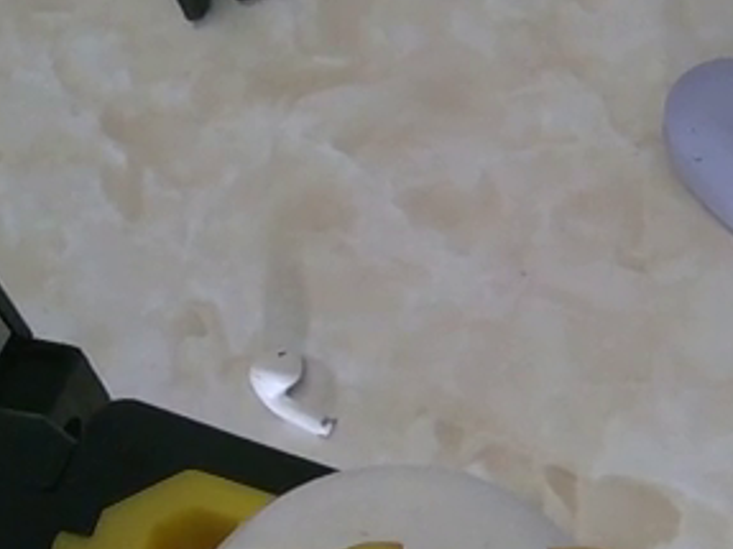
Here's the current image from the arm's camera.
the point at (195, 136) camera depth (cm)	37.5
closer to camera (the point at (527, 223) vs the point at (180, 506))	point at (180, 506)
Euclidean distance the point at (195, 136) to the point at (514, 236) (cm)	12.9
